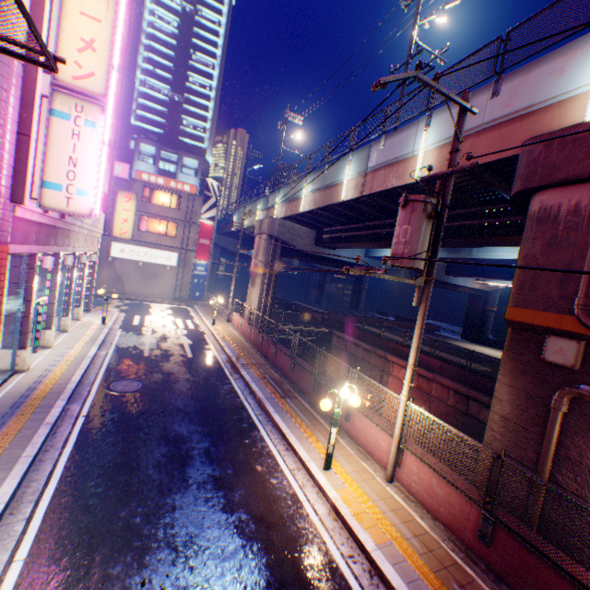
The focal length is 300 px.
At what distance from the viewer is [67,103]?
8.52 m

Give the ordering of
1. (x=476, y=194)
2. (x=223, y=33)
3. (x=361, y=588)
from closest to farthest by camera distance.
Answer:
(x=361, y=588)
(x=476, y=194)
(x=223, y=33)

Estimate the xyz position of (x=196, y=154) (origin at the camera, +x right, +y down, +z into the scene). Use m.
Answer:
(-18.97, -27.16, 57.00)

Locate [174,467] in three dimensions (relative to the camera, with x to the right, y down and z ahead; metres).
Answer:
(-2.98, 4.28, 7.30)

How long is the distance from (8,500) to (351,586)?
6.43 meters

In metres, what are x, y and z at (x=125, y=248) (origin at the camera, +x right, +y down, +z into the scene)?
(-17.06, -4.69, 29.75)

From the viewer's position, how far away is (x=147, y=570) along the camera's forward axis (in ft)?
15.9

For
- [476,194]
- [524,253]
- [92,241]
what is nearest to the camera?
[524,253]

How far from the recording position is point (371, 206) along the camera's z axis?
1667 centimetres

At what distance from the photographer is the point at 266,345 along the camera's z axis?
17250mm

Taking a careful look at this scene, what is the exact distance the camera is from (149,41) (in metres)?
51.5

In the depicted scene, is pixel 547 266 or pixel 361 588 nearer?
pixel 361 588

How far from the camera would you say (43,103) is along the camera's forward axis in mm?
8852

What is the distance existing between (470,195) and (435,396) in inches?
496

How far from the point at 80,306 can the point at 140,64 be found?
2144 inches

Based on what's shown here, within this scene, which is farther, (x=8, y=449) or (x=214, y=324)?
(x=214, y=324)

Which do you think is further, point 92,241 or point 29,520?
point 92,241

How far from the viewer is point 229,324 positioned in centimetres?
2436

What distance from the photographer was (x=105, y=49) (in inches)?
343

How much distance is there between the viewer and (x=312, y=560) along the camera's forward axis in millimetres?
5496

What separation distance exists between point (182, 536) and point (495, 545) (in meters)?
5.94

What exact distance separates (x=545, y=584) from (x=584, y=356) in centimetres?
409

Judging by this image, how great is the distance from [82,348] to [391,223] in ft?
56.6
